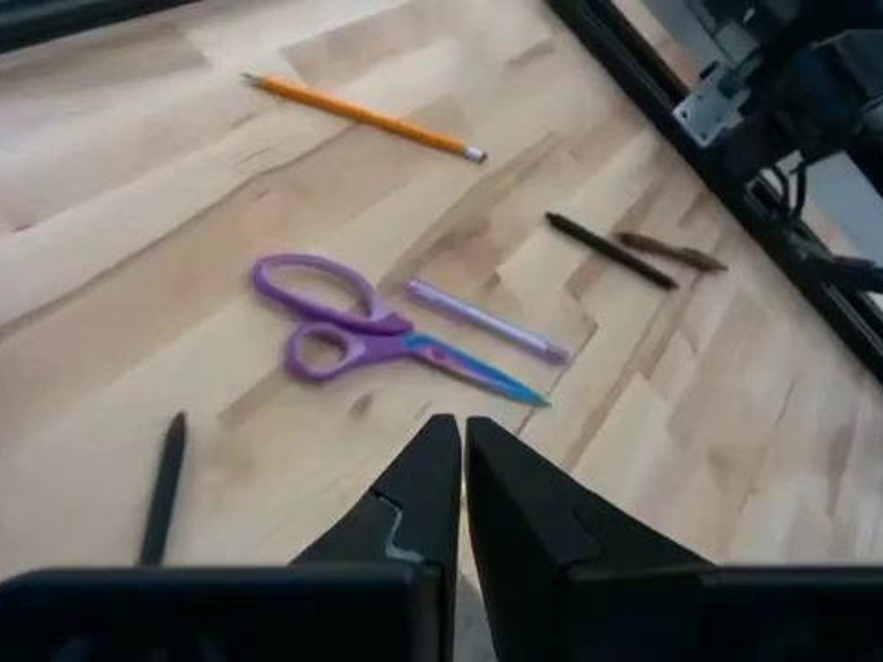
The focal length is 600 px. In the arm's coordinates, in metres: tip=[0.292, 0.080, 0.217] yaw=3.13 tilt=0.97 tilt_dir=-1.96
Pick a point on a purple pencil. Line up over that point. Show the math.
Purple pencil: pixel (486, 324)
Going straight down, the gripper lands at: (212, 583)
Offset right in the image ≈ 0.150 m
Offset up in the image ≈ 0.171 m
Image right, in the arm's axes = (cos(yaw), sin(yaw)) = (cos(3.13), sin(3.13)) = (-1.000, 0.012)
Image up, in the arm's axes = (-sin(yaw), cos(yaw)) = (-0.012, -1.000)
Move = offset right × image right + offset up × image up = 0.150 × (-1.000, 0.012) + 0.171 × (-0.012, -1.000) = (-0.152, -0.169) m
Target = tip + move = (0.292, 0.080) + (-0.152, -0.169) = (0.140, -0.089) m
Length of the move = √((-0.152)² + (-0.169)²) = 0.227 m
Lined up already (within 0.02 m)? 0.227 ≥ 0.02, so no
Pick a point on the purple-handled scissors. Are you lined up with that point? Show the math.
Purple-handled scissors: pixel (366, 339)
Going straight down, the gripper lands at: (212, 583)
Offset right in the image ≈ 0.063 m
Offset up in the image ≈ 0.137 m
Image right, in the arm's axes = (cos(yaw), sin(yaw)) = (cos(3.13), sin(3.13)) = (-1.000, 0.012)
Image up, in the arm's axes = (-sin(yaw), cos(yaw)) = (-0.012, -1.000)
Move = offset right × image right + offset up × image up = 0.063 × (-1.000, 0.012) + 0.137 × (-0.012, -1.000) = (-0.065, -0.136) m
Target = tip + move = (0.292, 0.080) + (-0.065, -0.136) = (0.227, -0.056) m
Length of the move = √((-0.065)² + (-0.136)²) = 0.151 m
Lined up (within 0.02 m)? 0.151 ≥ 0.02, so no
